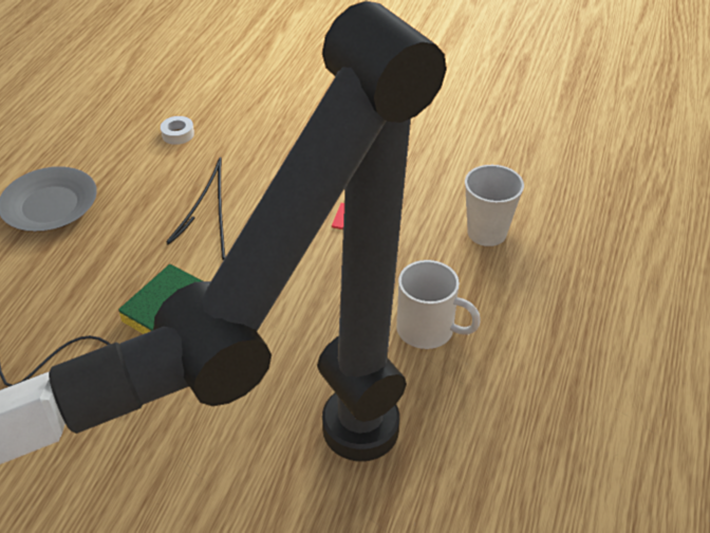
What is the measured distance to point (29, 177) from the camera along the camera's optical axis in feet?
4.659

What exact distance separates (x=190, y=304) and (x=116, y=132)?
889mm

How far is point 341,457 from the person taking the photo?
107.4cm

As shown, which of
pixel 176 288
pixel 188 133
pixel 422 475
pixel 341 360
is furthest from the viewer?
pixel 188 133

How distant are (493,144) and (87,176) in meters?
0.671

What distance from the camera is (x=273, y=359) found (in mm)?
1180

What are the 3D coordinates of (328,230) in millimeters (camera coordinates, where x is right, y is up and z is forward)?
(-41, 55, 1356)

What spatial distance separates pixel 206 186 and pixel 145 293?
0.848 feet

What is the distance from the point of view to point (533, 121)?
1549 millimetres

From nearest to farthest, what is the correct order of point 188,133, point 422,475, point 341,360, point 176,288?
1. point 341,360
2. point 422,475
3. point 176,288
4. point 188,133

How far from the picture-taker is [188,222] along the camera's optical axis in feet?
4.458

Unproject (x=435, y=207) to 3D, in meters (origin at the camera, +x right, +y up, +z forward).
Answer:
(0.125, 0.091, 1.391)

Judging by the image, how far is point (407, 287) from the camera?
3.940ft

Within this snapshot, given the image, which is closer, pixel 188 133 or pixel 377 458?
pixel 377 458

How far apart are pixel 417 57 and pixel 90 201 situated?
2.689 feet

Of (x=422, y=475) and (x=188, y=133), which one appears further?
(x=188, y=133)

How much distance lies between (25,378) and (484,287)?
63.7 cm

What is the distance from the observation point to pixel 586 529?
3.319ft

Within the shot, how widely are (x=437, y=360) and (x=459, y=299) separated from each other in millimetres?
89

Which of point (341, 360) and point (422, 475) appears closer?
point (341, 360)

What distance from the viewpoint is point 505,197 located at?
52.39 inches

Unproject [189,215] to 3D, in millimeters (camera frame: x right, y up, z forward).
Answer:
(-256, 79, 1372)

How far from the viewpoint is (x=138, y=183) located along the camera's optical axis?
4.702ft
